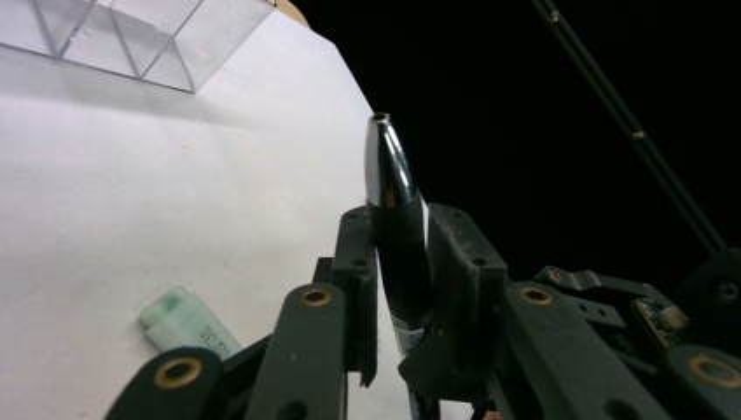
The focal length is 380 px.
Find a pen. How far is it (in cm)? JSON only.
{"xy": [394, 200], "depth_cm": 8.3}
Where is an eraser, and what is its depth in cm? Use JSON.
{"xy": [180, 322], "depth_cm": 15.7}
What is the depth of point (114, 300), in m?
0.155
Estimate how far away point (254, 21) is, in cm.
22.9
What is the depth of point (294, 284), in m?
0.245
